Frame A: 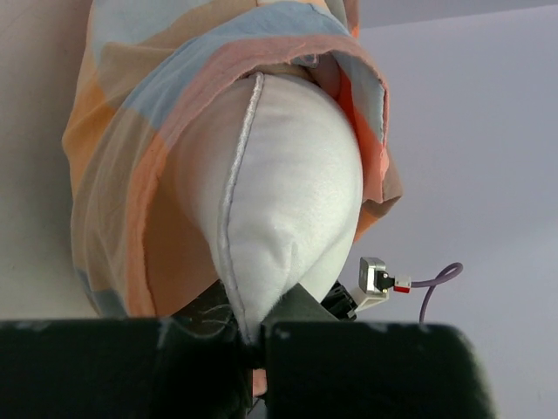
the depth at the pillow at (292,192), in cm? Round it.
11
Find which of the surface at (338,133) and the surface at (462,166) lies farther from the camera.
surface at (462,166)
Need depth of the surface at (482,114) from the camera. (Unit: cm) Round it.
69
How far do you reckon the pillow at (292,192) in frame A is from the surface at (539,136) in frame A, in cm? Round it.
77
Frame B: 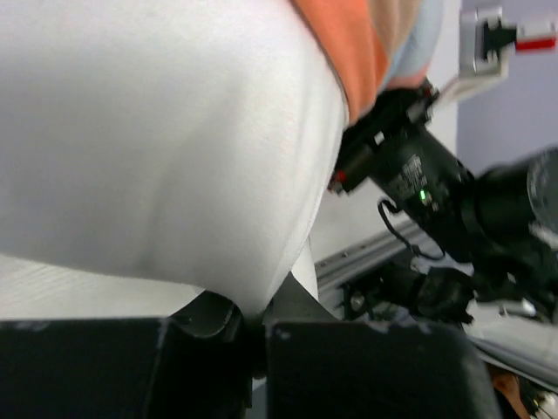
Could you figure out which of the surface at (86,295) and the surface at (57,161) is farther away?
surface at (86,295)
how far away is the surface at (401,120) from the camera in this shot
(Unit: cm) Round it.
23
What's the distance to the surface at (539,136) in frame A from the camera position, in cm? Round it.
67
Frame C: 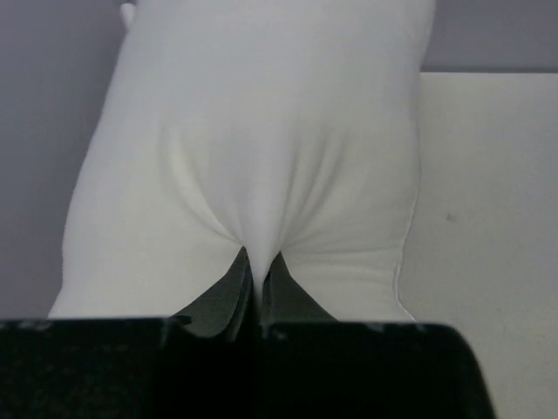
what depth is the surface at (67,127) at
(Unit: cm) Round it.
46
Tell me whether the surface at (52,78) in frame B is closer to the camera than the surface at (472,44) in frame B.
yes
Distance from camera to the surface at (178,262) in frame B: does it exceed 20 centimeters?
no
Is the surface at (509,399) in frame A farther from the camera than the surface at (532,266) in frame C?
yes
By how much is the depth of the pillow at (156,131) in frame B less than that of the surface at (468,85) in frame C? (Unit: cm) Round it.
46
